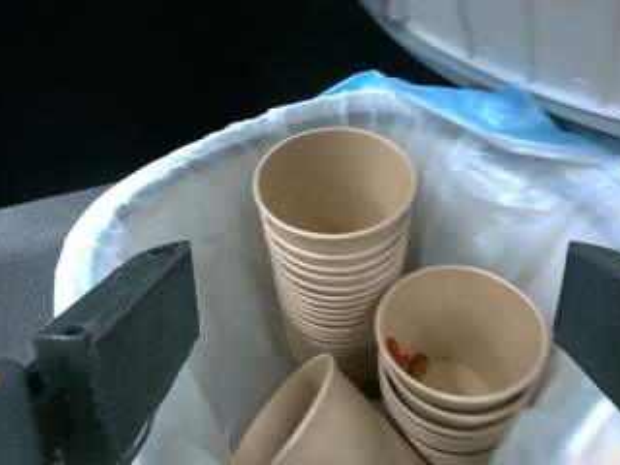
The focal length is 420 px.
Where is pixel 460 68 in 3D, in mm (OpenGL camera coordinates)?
(75, 82, -205)

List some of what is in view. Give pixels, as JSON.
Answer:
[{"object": "tilted cup", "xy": [312, 423]}]

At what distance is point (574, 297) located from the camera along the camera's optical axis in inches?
3.33

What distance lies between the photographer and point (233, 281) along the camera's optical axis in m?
0.27

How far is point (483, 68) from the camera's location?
19.5 centimetres

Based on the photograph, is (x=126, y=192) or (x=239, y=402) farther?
(x=239, y=402)

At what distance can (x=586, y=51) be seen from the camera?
14.3 centimetres

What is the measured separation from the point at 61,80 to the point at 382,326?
80.0 centimetres

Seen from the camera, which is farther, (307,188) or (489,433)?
(307,188)

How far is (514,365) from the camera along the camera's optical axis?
205mm

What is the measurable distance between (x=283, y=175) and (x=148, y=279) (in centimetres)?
14.7

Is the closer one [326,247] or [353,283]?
[326,247]

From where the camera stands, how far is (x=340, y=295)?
8.13 inches

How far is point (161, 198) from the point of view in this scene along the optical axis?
0.20m

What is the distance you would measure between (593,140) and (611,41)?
0.161 ft

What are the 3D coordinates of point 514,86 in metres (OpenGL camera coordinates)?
(0.090, 0.064, -0.178)

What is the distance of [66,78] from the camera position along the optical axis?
76.3 cm

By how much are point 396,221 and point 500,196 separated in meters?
0.06
